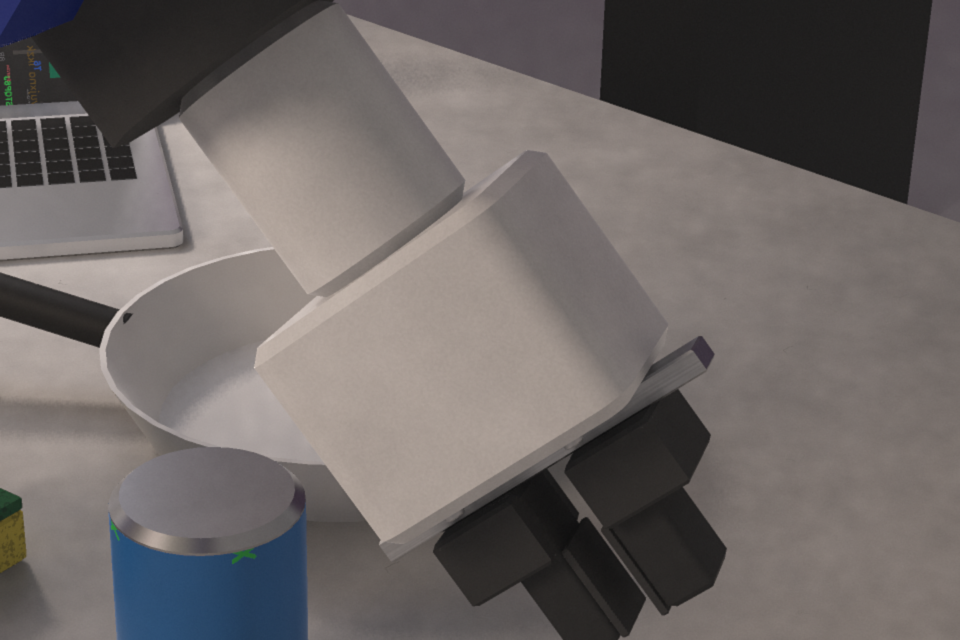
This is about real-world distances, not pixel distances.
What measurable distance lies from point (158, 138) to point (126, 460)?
1.294 feet

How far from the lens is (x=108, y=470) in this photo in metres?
1.022

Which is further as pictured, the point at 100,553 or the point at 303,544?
the point at 100,553

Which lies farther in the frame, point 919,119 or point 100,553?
point 919,119

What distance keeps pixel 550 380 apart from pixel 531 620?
1.583 feet

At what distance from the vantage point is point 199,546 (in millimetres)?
766

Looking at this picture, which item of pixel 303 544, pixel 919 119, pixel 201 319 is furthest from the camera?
pixel 919 119

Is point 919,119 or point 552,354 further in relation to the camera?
point 919,119

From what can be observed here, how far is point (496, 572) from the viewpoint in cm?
48.3

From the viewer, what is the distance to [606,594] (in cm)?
48.4

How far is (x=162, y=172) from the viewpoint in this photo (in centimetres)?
132.2

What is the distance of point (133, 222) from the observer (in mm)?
1253

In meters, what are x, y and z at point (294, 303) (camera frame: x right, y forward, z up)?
(-0.101, 1.147, 0.009)

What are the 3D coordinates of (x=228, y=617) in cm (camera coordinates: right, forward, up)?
(-9.3, 78.0, -11.0)

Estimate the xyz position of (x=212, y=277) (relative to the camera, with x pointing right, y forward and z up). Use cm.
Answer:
(-14.3, 112.7, 2.3)

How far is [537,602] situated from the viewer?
487 millimetres

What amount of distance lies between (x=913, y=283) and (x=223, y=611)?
0.585 m

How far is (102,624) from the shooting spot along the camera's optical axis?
35.71 inches

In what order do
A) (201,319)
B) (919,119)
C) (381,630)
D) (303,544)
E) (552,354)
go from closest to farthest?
(552,354), (303,544), (381,630), (201,319), (919,119)

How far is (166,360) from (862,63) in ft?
5.441

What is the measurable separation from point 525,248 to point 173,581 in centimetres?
36.5

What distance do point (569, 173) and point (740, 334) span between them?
241 mm

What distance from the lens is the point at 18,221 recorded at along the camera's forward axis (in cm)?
125.1
